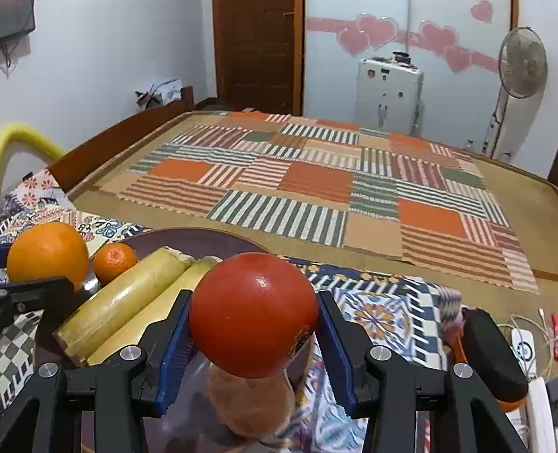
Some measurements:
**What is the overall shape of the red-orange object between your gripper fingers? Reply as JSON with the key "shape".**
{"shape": "round"}

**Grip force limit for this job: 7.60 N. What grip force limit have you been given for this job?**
My grip force limit is 7.60 N.

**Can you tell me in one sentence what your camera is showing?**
My gripper is around a round red-orange object above a dark bowl of produce-like items, with a bed covered in a patterned spread behind it.

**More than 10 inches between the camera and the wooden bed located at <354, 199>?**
Yes

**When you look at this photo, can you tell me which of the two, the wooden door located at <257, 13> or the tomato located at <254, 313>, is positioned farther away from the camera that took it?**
The wooden door

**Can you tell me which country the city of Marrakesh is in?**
Marrakesh is in Morocco.

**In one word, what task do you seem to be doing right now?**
Grasping

